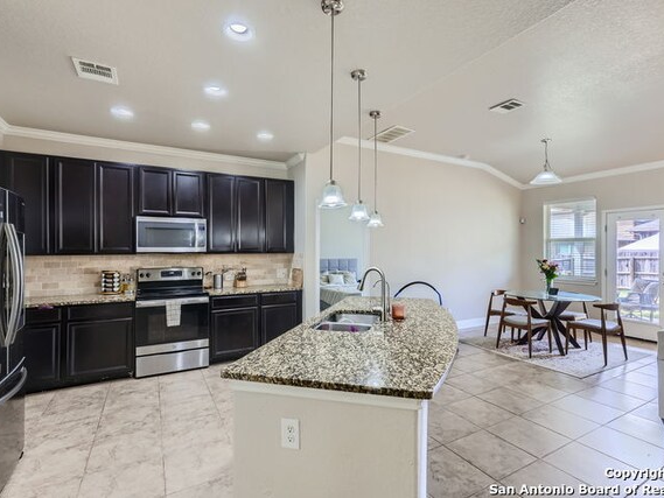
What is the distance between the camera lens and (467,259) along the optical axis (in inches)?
247

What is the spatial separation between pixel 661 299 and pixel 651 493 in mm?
4530

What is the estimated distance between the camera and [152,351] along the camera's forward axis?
12.8 ft

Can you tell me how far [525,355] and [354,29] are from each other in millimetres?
4393

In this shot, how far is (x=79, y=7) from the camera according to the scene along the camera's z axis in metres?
1.94

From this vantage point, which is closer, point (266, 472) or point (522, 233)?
point (266, 472)

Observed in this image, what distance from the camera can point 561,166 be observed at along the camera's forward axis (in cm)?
596

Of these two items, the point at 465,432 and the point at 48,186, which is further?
the point at 48,186

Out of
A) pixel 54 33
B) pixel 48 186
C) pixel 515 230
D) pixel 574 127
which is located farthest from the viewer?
pixel 515 230

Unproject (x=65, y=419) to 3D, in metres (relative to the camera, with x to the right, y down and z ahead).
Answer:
(-2.16, 1.38, 2.98)

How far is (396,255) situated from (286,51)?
146 inches

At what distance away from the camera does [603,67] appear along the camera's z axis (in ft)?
10.3

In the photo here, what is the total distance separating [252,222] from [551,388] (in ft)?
12.6

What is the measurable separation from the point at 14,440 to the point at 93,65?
2.47m

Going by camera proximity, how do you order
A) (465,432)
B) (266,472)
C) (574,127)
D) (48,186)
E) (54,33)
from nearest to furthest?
1. (266,472)
2. (54,33)
3. (465,432)
4. (48,186)
5. (574,127)

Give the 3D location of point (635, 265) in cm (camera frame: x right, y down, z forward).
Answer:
(478, 26, 555)

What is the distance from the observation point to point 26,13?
6.54 ft

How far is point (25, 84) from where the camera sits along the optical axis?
2.81 metres

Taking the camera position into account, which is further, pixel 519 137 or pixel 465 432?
pixel 519 137

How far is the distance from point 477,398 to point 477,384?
382 millimetres

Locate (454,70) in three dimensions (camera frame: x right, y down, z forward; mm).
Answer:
(858, -1248, 2497)

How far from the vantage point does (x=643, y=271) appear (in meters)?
5.46

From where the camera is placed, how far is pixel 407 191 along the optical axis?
568cm
